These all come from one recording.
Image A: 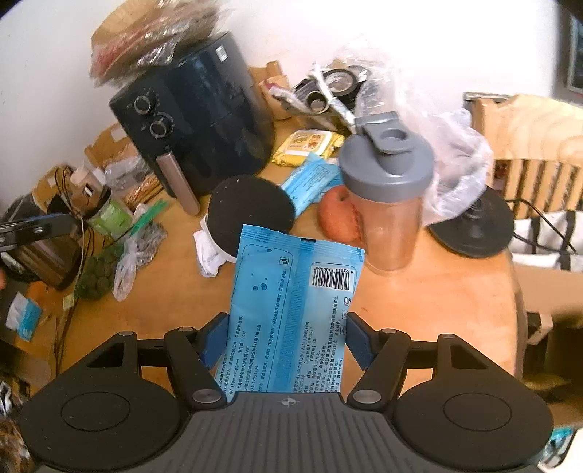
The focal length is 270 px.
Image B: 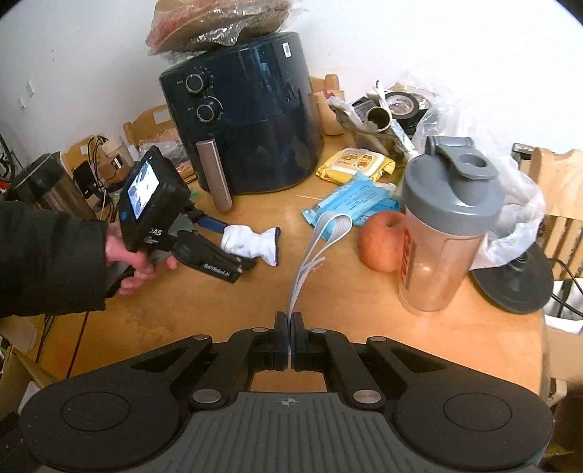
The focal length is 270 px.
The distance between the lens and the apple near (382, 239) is 30.3 centimeters.
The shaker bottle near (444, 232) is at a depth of 17.6 centimeters.
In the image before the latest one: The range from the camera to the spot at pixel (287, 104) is 43.6 centimeters.
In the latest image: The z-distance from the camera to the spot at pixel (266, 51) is 31.6 centimeters.
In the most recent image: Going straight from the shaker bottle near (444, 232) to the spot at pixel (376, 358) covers 13.4 centimeters.
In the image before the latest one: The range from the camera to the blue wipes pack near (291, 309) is 14.0 centimeters.
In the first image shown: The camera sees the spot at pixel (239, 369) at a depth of 13.1 centimeters.
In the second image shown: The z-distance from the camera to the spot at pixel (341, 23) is 47.5 centimeters.
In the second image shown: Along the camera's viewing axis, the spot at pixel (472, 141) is 17.1 centimeters out.
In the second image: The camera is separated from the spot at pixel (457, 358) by 23.8 centimeters.
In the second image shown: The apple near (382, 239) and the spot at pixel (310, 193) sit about 20.1 centimeters from each other.
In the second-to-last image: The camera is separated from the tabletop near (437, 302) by 29.0 centimeters.
